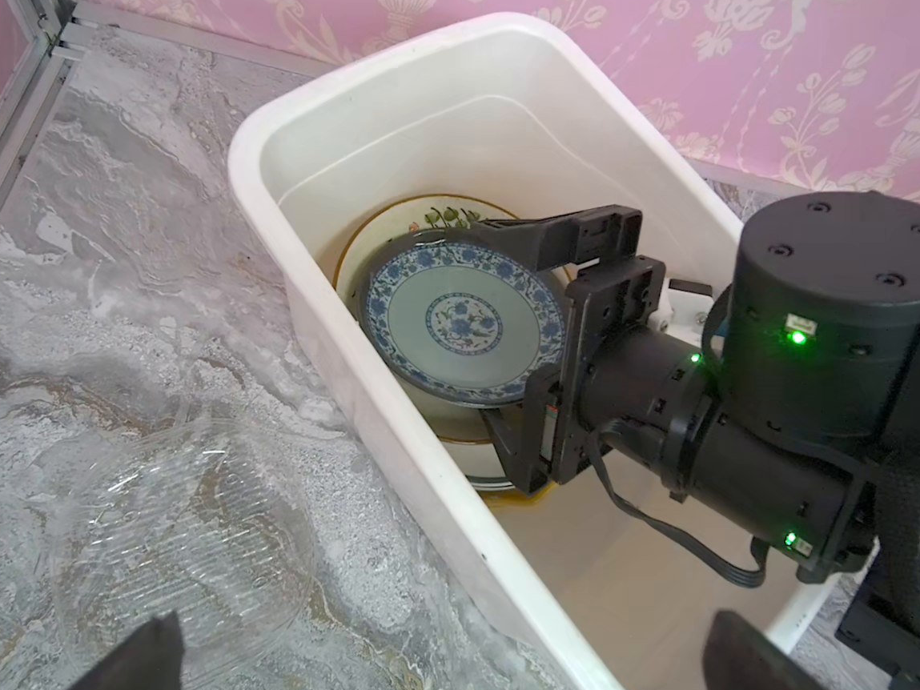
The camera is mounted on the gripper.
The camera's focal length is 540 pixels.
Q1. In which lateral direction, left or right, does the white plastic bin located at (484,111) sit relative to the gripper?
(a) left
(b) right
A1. (b) right

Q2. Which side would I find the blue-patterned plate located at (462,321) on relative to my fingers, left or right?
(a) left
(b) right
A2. (b) right

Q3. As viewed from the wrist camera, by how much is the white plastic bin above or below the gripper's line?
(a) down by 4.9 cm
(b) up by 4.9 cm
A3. (b) up by 4.9 cm

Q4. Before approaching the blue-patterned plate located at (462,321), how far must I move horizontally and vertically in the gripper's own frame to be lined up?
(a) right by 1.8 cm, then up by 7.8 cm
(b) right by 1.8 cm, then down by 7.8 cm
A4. (b) right by 1.8 cm, then down by 7.8 cm

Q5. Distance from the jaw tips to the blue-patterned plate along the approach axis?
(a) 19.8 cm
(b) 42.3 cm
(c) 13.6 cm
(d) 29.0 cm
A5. (d) 29.0 cm

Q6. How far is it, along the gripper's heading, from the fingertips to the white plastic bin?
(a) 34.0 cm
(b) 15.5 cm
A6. (a) 34.0 cm

